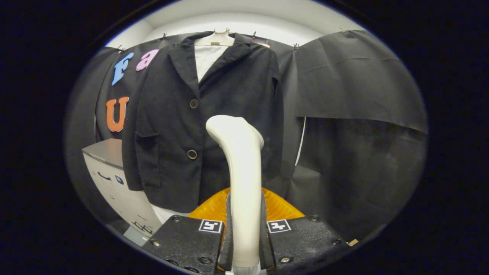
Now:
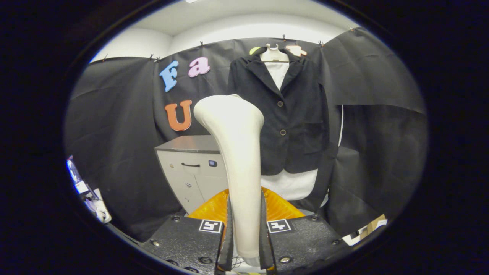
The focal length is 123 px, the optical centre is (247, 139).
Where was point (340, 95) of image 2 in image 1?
[305, 105]
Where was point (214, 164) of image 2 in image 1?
[121, 181]
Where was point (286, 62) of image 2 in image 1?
[228, 46]
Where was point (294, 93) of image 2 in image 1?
[224, 86]
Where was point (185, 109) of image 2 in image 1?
[122, 107]
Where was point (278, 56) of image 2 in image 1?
[222, 40]
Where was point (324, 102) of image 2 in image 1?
[278, 107]
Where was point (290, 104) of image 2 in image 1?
[211, 104]
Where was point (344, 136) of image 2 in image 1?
[303, 154]
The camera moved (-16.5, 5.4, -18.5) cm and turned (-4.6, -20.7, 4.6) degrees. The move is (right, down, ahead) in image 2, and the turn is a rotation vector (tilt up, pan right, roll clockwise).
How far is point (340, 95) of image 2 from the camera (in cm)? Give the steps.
Match in image 1: (305, 105)
Lens distortion: too large to triangulate
Depth by eye ≈ 68.7 cm
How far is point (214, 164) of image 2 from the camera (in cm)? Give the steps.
Match in image 1: (121, 181)
Lens distortion: too large to triangulate
Depth by eye ≈ 55.2 cm
